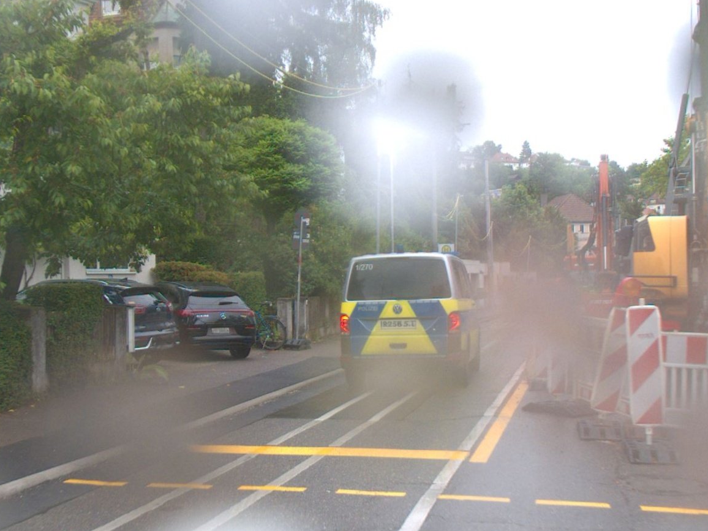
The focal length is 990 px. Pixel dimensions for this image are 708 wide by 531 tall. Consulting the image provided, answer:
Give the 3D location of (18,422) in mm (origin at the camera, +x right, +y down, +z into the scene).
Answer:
(-3697, 1655, 10786)

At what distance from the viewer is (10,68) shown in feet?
36.5

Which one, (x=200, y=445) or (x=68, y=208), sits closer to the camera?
(x=200, y=445)

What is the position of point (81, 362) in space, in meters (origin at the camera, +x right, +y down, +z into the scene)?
(-3.70, 1.26, 13.30)

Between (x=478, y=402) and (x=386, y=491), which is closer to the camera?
(x=386, y=491)

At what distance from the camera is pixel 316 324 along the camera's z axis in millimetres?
25636

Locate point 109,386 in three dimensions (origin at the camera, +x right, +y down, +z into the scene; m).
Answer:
(-3.51, 1.65, 14.08)

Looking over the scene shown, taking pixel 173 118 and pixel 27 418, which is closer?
pixel 27 418

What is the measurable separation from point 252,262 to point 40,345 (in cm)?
1274

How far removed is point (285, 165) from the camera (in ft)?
85.3

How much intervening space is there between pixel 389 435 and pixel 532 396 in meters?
3.79

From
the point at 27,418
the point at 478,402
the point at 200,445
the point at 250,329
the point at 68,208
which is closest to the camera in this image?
the point at 200,445

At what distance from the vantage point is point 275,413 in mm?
12186

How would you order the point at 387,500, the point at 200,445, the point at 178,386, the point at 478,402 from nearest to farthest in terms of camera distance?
the point at 387,500, the point at 200,445, the point at 478,402, the point at 178,386

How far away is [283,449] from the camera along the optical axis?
9.39 metres

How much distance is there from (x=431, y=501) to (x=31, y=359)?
22.7 ft

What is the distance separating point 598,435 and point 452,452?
1.59m

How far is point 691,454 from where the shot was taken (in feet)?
30.2

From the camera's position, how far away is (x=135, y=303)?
16859 millimetres

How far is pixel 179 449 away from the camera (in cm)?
951

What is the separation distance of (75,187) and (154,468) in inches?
203

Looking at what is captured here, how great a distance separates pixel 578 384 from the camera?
1216cm

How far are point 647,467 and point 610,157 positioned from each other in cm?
1299
